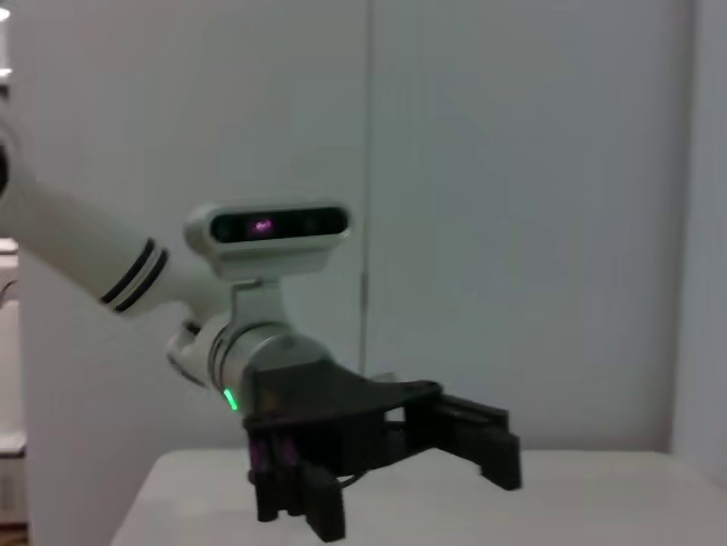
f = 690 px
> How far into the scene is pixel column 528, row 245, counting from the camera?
79.4 centimeters
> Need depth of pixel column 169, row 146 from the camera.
75.7 centimeters
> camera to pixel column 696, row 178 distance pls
75.6 centimeters
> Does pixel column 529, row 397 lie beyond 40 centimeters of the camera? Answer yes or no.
yes
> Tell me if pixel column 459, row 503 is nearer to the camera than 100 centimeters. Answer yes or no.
yes
